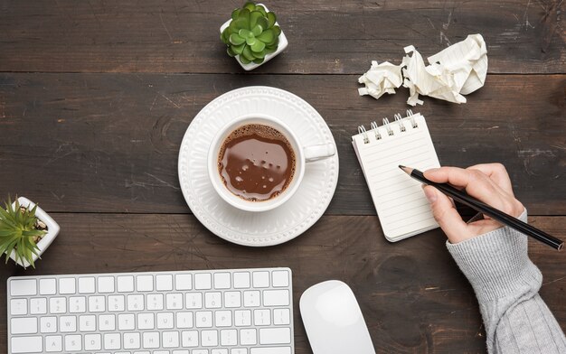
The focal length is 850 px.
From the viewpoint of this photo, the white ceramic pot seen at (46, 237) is 80.6 cm away.
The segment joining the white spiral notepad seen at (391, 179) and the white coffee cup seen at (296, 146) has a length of 11.2 cm.
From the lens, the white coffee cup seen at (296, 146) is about 78.9 cm away.
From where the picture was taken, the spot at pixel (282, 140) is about 80.3 cm away.
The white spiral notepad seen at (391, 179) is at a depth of 83.9 cm.
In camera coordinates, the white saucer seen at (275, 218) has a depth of 81.8 cm.
